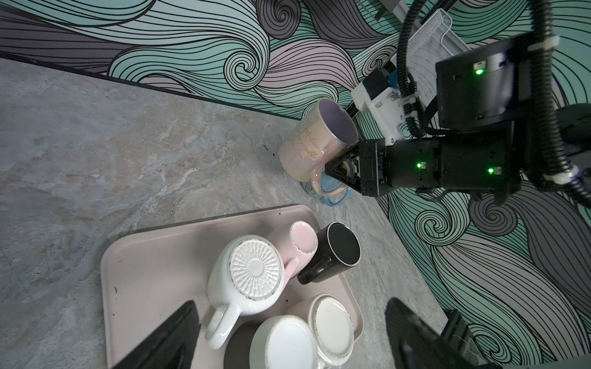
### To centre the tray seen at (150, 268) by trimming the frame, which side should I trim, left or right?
Right.

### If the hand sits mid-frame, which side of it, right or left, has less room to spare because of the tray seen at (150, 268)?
Left.

